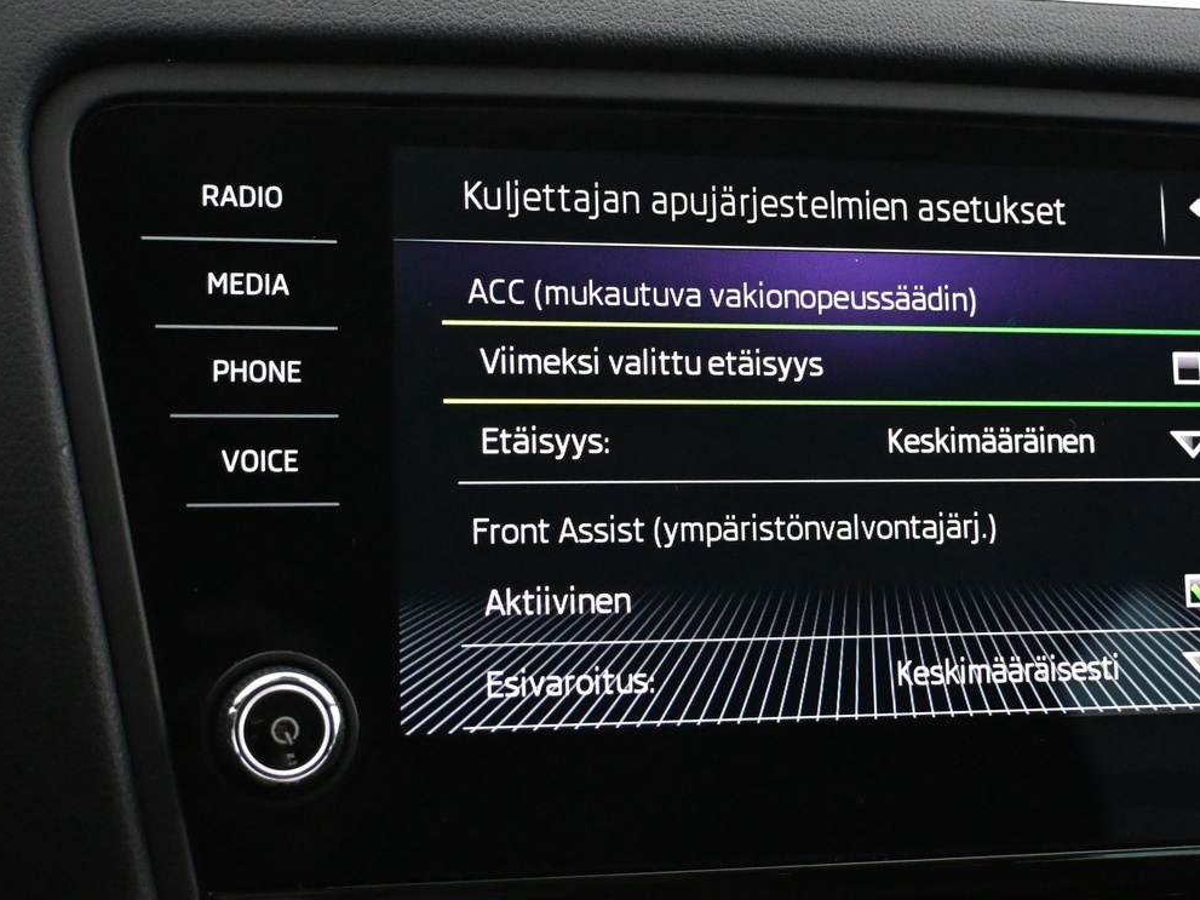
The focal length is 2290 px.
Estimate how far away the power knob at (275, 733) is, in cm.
38.6
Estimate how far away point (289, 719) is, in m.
0.380
